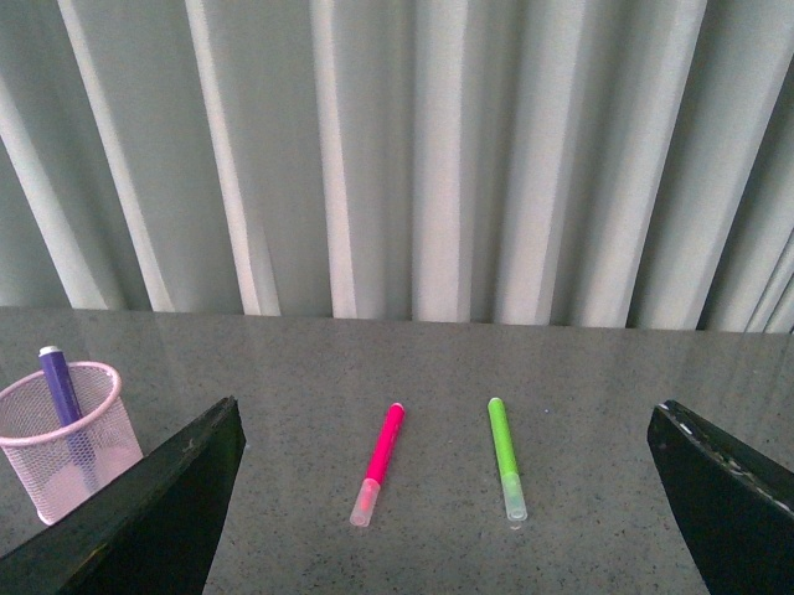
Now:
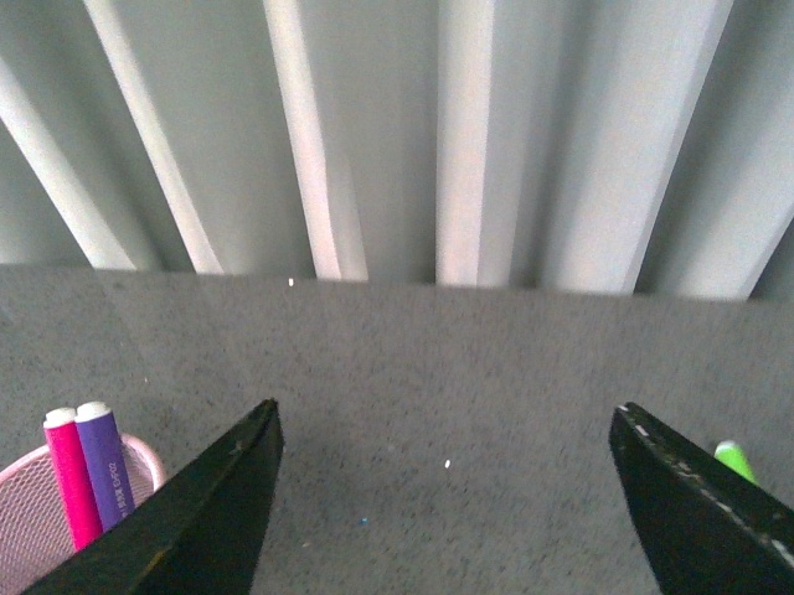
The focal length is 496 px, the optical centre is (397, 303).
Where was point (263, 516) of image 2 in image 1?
on the gripper
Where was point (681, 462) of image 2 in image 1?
on the gripper
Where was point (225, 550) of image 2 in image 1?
on the gripper
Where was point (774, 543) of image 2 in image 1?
on the gripper
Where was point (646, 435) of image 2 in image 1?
on the gripper
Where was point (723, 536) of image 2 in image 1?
on the gripper
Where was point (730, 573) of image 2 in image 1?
on the gripper
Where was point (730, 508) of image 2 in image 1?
on the gripper
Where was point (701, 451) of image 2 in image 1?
on the gripper
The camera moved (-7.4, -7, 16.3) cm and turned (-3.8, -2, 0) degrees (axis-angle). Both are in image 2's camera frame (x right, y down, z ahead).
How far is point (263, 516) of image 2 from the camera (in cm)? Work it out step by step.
Match in image 1: it moves with the camera, so can't triangulate
Depth ≈ 9.0 cm
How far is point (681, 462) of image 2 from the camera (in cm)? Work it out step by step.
Match in image 1: it moves with the camera, so can't triangulate
Depth ≈ 7.7 cm
